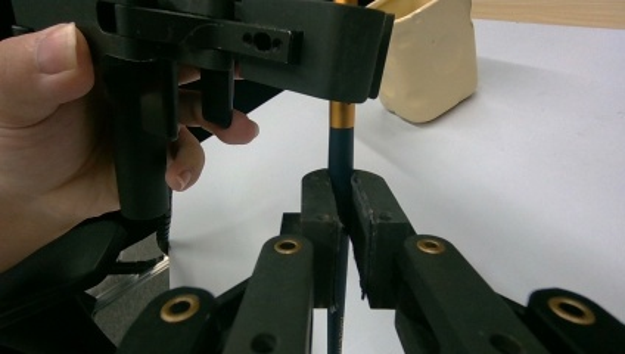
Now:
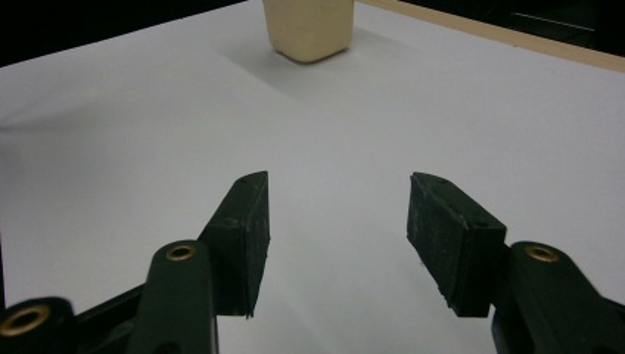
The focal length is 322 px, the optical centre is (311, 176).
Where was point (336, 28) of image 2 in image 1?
[455, 79]
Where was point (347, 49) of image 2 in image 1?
[473, 94]
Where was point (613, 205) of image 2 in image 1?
out of view
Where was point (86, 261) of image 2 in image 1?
out of view
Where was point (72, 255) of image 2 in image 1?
out of view
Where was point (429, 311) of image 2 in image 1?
out of view
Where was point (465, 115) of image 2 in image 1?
out of view
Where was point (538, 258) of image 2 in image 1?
on the gripper
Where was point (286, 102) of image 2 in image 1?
[406, 182]
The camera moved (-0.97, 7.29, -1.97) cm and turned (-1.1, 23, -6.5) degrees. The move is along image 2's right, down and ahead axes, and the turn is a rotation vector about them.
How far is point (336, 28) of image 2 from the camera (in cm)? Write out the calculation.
Same point in image 1: (455, 79)
Lens distortion: small
With the camera's turn undone = (455, 79) rotated by (1.1, -23, 6.5) degrees = (327, 90)
Parallax in y = 90 − 28 = 62 px
Pixels from centre = 90 − 176 = -86 px
Depth = (focal length × move down − pixels from centre × move ahead) ÷ parallax = (322 × 7.29 − (-86) × (-1.97)) ÷ 62 = (2347.38 − 169.42) ÷ 62 = 2177.96 ÷ 62 = 35.1 cm
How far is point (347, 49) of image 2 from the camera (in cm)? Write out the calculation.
Same point in image 1: (473, 94)
Lens distortion: small
With the camera's turn undone = (473, 94) rotated by (1.1, -23, 6.5) degrees = (340, 107)
Parallax in y = 107 − 49 = 58 px
Pixels from centre = 107 − 176 = -69 px
Depth = (focal length × move down − pixels from centre × move ahead) ÷ parallax = (322 × 7.29 − (-69) × (-1.97)) ÷ 58 = (2347.38 − 135.93) ÷ 58 = 2211.45 ÷ 58 = 38.1 cm
